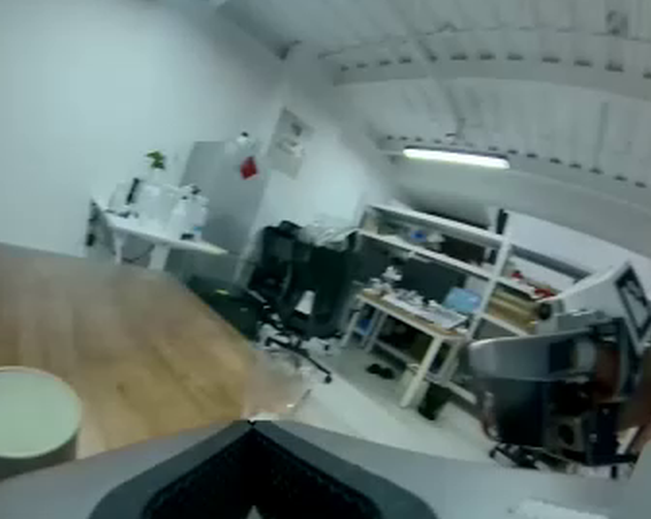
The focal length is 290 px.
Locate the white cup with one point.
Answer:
(14, 423)

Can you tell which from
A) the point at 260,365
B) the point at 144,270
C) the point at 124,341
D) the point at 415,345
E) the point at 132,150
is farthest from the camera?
the point at 415,345

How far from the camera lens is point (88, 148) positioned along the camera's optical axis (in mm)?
1680

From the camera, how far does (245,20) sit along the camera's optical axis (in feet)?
7.705

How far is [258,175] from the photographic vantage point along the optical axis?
233.3 centimetres

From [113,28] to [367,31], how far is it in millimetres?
2117

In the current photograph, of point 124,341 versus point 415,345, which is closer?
point 124,341

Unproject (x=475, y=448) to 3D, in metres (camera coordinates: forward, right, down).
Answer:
(2.129, 1.315, 1.489)

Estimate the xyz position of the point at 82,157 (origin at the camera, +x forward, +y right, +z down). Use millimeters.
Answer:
(1665, -1770, -832)

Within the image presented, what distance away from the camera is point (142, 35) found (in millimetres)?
1741

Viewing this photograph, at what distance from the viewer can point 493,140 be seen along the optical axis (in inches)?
123.81

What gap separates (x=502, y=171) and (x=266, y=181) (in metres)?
2.930

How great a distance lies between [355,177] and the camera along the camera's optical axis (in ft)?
12.465

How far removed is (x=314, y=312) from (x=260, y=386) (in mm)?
1536

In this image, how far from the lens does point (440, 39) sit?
2160 millimetres

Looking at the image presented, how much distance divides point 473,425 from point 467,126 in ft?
9.933

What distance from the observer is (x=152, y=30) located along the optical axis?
1.784m

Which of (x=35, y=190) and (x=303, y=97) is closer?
(x=35, y=190)
